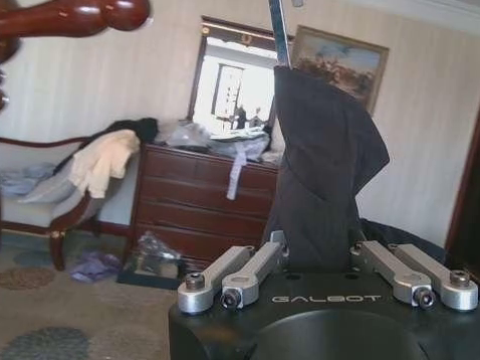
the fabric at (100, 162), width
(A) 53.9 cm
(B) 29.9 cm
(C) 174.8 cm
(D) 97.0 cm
(B) 29.9 cm
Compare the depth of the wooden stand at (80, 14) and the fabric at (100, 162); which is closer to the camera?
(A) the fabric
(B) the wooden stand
(B) the wooden stand
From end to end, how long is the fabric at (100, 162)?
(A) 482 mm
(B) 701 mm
(A) 482 mm
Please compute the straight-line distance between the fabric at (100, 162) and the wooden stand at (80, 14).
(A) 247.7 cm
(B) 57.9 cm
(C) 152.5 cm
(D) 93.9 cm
(A) 247.7 cm
